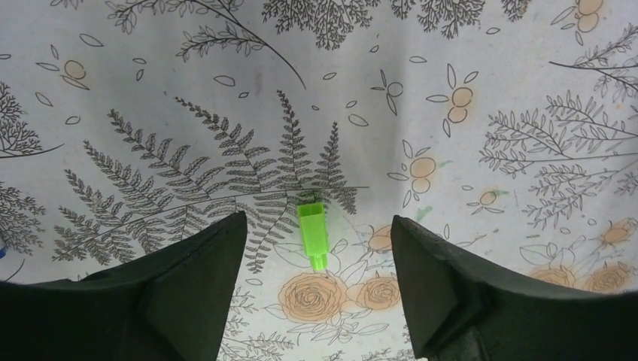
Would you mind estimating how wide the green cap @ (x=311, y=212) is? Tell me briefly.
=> 0.012 meters or so.
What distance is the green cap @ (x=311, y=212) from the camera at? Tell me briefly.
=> The camera is 0.156 meters from the green cap @ (x=311, y=212).
